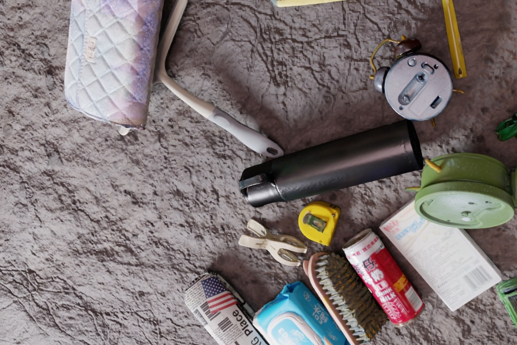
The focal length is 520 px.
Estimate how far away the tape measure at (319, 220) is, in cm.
74.4
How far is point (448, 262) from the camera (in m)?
0.69
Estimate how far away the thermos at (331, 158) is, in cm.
68.9
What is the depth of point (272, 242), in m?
0.75
